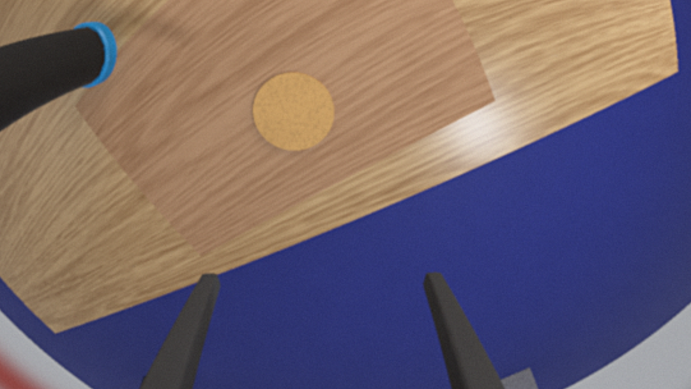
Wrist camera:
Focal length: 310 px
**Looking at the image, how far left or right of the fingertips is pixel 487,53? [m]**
0.199 metres right

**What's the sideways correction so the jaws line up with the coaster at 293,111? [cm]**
3.2 centimetres left

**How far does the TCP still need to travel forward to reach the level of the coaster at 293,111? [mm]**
269 millimetres

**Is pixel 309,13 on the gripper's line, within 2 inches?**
Nope

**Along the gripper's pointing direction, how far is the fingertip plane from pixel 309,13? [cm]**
27.5 centimetres

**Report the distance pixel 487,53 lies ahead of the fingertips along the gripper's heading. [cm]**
26.9 centimetres

